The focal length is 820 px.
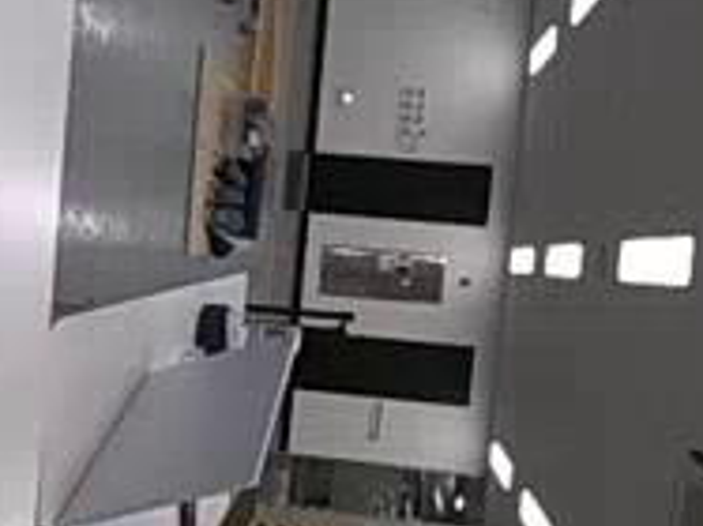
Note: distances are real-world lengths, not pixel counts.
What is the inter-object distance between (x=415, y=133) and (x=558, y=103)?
7.420 ft

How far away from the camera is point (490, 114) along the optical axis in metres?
10.760

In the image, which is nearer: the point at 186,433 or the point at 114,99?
the point at 186,433

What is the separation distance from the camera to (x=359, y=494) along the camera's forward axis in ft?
35.711

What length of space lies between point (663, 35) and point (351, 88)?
5.607 metres

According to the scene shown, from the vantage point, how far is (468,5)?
10.769 m

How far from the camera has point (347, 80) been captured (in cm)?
1084.0

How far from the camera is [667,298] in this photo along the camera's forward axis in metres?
4.971

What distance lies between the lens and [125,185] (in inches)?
134.09

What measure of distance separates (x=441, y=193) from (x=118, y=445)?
32.786 feet

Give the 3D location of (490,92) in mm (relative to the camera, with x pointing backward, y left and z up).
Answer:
(-10761, -1768, 2199)

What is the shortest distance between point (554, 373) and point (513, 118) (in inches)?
167.78

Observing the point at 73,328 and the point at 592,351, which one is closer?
the point at 73,328

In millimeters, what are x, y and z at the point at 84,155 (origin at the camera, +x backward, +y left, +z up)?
(-2969, 992, 397)

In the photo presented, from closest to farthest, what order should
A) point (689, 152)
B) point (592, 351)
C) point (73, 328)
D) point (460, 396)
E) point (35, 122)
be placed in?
point (35, 122) → point (73, 328) → point (689, 152) → point (592, 351) → point (460, 396)

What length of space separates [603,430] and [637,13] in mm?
3141

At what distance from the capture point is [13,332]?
0.512 m

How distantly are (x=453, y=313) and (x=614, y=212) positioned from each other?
15.447ft

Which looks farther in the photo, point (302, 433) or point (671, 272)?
point (302, 433)

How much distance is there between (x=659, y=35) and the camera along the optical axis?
5754 mm

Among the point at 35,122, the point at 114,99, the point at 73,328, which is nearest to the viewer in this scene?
the point at 35,122

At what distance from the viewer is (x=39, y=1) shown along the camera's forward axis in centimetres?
51.2

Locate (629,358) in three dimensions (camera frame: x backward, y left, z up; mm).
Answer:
(-5521, -1834, -644)
